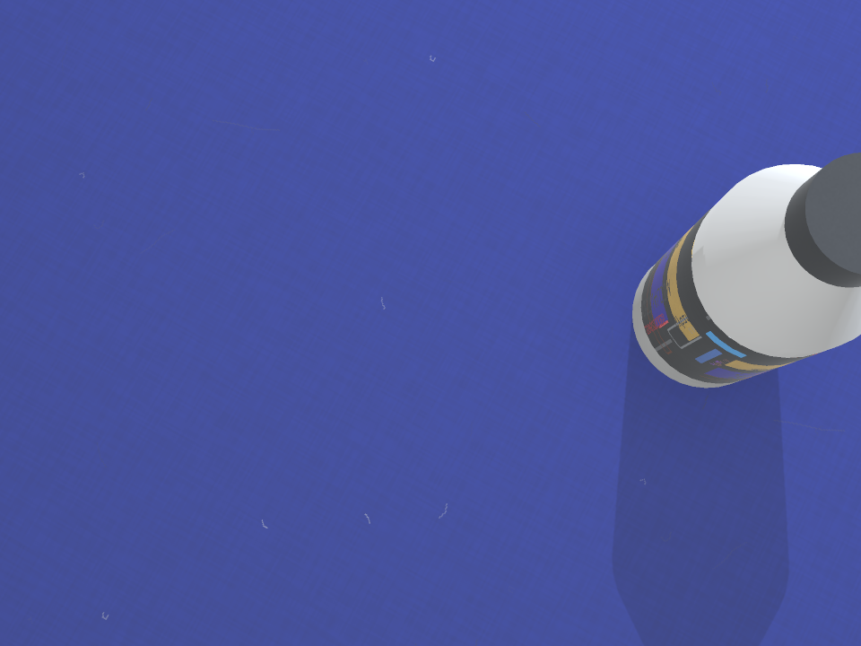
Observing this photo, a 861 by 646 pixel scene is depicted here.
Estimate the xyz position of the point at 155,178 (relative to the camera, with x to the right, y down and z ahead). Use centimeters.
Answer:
(-10.5, -5.5, 36.2)

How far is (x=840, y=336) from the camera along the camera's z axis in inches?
10.01

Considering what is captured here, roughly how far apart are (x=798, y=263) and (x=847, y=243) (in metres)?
0.017

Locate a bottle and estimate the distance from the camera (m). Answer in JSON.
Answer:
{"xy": [758, 277], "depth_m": 0.247}

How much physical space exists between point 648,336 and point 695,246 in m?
0.068

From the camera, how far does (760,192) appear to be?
0.831 ft

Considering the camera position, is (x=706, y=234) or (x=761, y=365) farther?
(x=761, y=365)

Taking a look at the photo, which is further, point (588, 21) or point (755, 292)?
point (588, 21)

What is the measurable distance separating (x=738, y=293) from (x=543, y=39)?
16.2 cm

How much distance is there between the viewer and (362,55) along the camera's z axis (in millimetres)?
371

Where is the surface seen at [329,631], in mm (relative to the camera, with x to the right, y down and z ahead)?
(-35, 108, 333)

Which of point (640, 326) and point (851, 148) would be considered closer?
point (640, 326)

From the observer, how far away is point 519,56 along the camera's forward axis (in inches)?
14.64

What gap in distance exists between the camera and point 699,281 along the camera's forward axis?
27.0 centimetres

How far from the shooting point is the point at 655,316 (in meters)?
0.321

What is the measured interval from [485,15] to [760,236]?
0.175 m

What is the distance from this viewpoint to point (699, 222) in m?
0.283

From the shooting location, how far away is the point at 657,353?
337 millimetres
